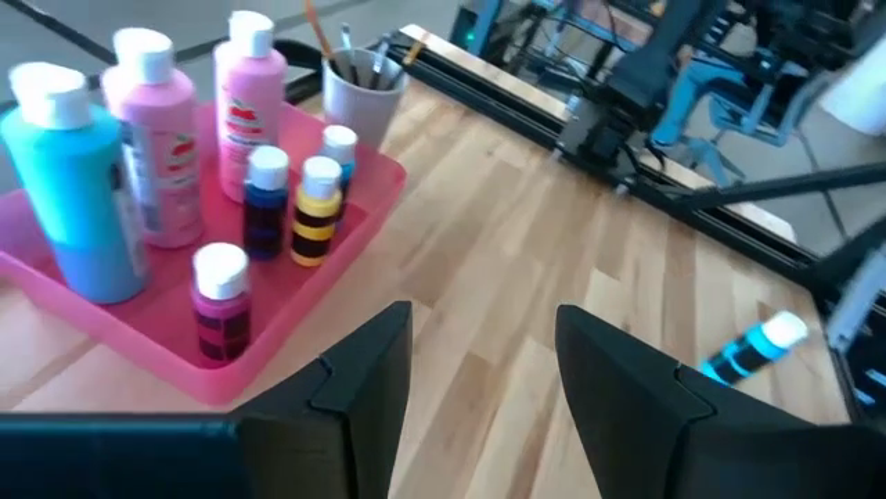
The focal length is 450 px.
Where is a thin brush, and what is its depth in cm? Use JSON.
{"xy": [352, 64], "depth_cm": 46.3}
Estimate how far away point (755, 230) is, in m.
0.68
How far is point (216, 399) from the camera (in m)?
0.28
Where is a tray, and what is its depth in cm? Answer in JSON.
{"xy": [155, 316], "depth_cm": 32.3}
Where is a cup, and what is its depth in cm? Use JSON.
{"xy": [357, 106], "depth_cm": 42.9}
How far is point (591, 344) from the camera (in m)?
0.09
